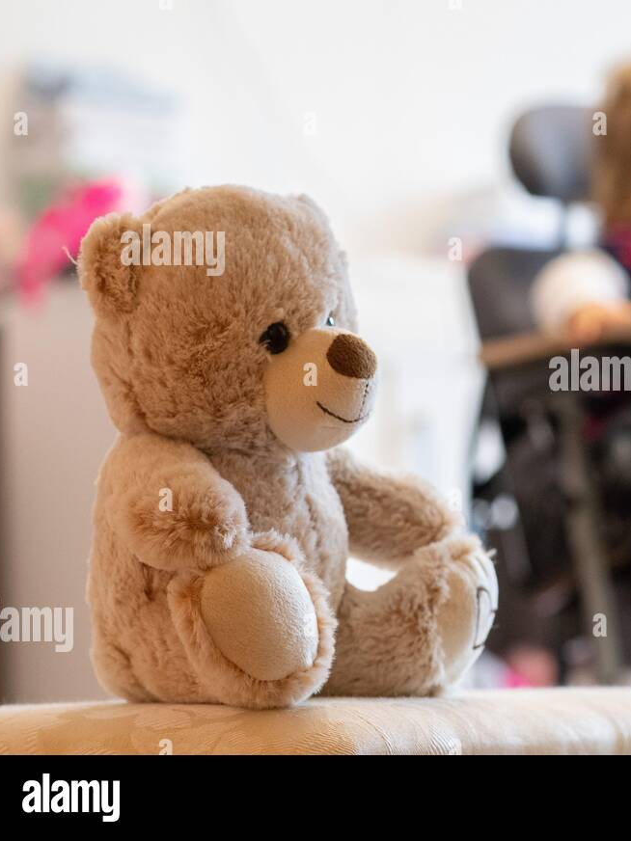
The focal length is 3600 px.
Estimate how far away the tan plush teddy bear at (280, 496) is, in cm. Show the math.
Endpoints: (280, 196), (280, 709)
True size ≈ 21.9 cm
Size in the image = 709 - 196 = 513 px
Distance = focal length × true size / size in the image = 3600 × 21.9 / 513 = 153.7 cm
